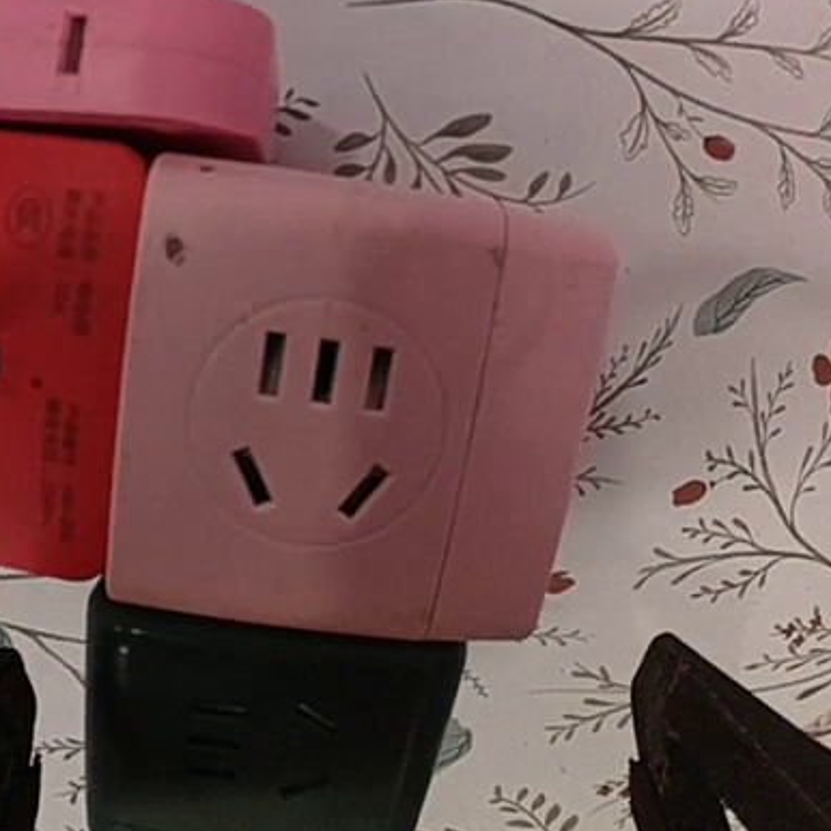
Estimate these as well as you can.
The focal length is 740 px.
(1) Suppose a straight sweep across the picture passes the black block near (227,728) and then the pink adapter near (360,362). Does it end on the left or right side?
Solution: right
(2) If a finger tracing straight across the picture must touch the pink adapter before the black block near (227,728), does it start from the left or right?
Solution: right
